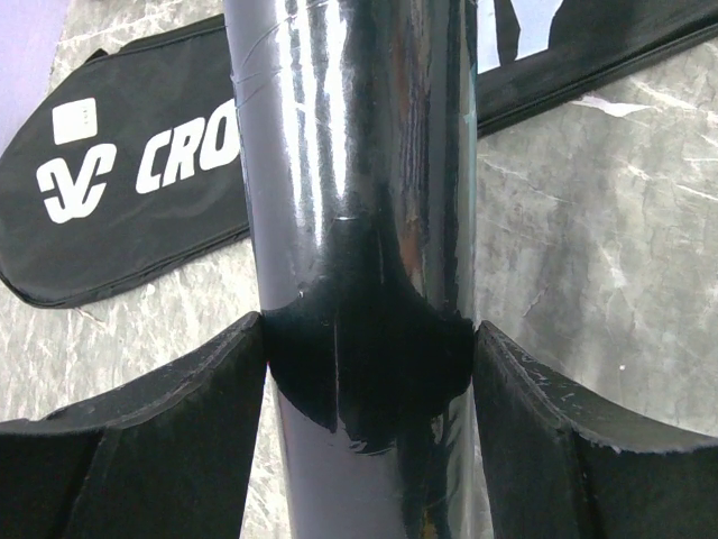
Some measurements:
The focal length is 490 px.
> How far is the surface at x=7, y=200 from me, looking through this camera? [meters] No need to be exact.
approximately 0.52 meters
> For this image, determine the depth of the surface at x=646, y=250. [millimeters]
approximately 217 millimeters
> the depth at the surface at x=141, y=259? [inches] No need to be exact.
approximately 16 inches
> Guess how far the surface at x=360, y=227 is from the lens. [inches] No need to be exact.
approximately 4 inches
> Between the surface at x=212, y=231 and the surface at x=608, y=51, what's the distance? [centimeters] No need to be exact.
approximately 28 centimeters
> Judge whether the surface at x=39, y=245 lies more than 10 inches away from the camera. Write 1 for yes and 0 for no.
1
